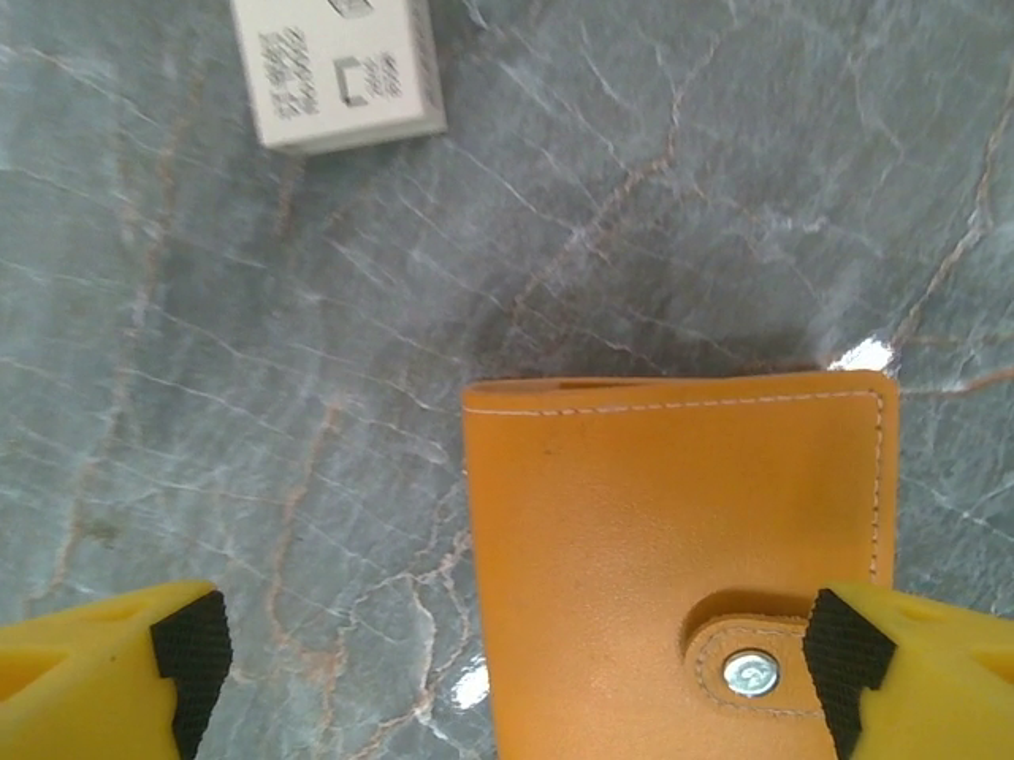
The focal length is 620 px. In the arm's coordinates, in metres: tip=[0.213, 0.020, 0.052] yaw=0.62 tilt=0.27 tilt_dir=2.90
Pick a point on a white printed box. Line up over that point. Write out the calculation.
White printed box: pixel (338, 72)
Going straight down, the gripper lands at: (532, 552)
Error right in the picture ≈ -0.034 m
Error up in the picture ≈ 0.081 m
Picture right, in the arm's axes = (cos(yaw), sin(yaw)) = (cos(0.62), sin(0.62)) = (0.814, 0.581)
Picture up, in the arm's axes = (-sin(yaw), cos(yaw)) = (-0.581, 0.814)
Move = error right × picture right + error up × picture up = -0.034 × (0.814, 0.581) + 0.081 × (-0.581, 0.814) = (-0.075, 0.046) m
Target = tip + move = (0.213, 0.020) + (-0.075, 0.046) = (0.138, 0.066) m
Distance to move = √((-0.075)² + 0.046²) = 0.088 m
Lined up before moving (within 0.02 m)? 0.088 ≥ 0.02, so no
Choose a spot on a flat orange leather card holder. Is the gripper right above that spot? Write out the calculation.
Flat orange leather card holder: pixel (683, 554)
Going straight down, the gripper lands at: (532, 552)
Error right in the picture ≈ 0.027 m
Error up in the picture ≈ 0.002 m
Picture right, in the arm's axes = (cos(yaw), sin(yaw)) = (cos(0.62), sin(0.62)) = (0.814, 0.581)
Picture up, in the arm's axes = (-sin(yaw), cos(yaw)) = (-0.581, 0.814)
Move = error right × picture right + error up × picture up = 0.027 × (0.814, 0.581) + 0.002 × (-0.581, 0.814) = (0.021, 0.017) m
Target = tip + move = (0.213, 0.020) + (0.021, 0.017) = (0.234, 0.037) m
Distance to move = √(0.021² + 0.017²) = 0.027 m
Lined up (within 0.02 m)? 0.027 ≥ 0.02, so no
